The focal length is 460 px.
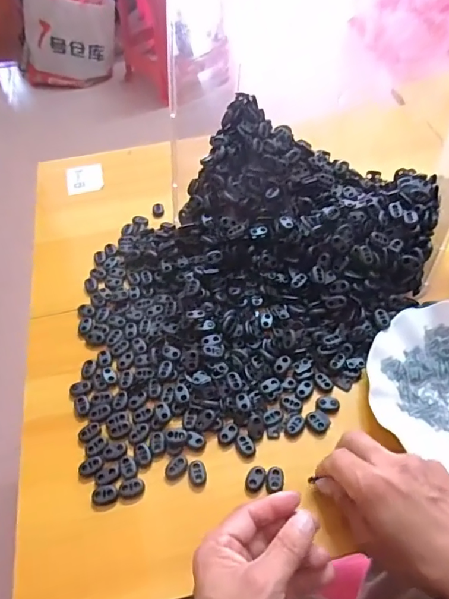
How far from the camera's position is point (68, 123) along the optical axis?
6.885ft

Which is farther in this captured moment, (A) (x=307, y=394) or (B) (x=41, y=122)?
(B) (x=41, y=122)

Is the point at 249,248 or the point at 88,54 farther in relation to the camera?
the point at 88,54

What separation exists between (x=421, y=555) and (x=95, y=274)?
425mm

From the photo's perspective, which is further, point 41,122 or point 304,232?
point 41,122

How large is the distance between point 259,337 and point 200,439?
119 mm

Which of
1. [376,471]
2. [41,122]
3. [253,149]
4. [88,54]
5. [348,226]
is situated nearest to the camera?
[376,471]

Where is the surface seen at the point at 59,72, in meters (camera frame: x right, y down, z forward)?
(-0.675, -0.925, 1.886)

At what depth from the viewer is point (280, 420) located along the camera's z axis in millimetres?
427

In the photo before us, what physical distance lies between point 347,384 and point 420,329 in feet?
0.315

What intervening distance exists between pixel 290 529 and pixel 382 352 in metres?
0.199

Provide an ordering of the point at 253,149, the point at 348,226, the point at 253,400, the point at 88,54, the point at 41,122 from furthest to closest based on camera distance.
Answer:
the point at 41,122 > the point at 88,54 > the point at 253,149 > the point at 348,226 > the point at 253,400

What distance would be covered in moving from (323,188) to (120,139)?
1.750 metres

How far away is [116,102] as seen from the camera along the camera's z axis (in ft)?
6.603

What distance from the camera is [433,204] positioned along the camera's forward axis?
489 mm

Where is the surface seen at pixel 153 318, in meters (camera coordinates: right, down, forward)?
(-0.077, 0.020, 0.503)

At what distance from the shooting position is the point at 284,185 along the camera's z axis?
1.792 ft

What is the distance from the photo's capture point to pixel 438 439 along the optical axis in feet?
1.346

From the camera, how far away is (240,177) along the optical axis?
1.768ft

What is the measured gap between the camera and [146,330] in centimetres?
49.4

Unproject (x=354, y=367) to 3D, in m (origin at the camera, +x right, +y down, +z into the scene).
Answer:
(0.127, 0.066, 0.452)

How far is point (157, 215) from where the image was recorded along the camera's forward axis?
0.616 m

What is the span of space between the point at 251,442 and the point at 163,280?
0.210 metres
